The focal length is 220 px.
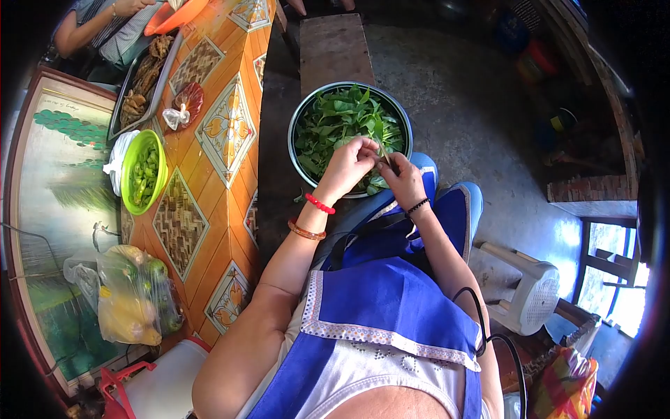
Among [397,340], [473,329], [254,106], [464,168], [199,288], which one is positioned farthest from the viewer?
[464,168]

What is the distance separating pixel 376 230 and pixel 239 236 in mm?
270

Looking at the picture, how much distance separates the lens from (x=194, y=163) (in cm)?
34.3

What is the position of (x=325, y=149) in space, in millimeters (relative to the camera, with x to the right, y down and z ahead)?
(-5, -147, 472)

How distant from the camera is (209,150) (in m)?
0.338

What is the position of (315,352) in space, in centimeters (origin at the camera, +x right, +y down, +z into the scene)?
(-1.2, 12.1, 15.9)

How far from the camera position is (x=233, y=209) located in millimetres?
351

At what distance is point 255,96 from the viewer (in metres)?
0.401

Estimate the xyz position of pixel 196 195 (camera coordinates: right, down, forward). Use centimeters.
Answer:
(-24.6, -3.6, 34.4)

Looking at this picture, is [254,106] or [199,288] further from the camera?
[254,106]

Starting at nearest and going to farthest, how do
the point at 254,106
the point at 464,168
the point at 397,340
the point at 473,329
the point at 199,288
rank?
the point at 397,340
the point at 473,329
the point at 199,288
the point at 254,106
the point at 464,168

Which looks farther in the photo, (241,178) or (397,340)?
(241,178)

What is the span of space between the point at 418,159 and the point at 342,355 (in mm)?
478

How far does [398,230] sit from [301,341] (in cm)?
32.1

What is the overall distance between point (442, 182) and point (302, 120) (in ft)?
2.509

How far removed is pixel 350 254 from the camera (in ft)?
1.344

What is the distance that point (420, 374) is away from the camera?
0.154 m

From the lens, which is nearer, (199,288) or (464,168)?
(199,288)

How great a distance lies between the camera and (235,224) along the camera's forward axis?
360 mm

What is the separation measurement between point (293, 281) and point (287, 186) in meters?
0.793

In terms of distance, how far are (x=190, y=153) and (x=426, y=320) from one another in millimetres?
470

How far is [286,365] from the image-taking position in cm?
14.5

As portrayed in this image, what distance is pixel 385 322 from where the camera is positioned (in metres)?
0.177
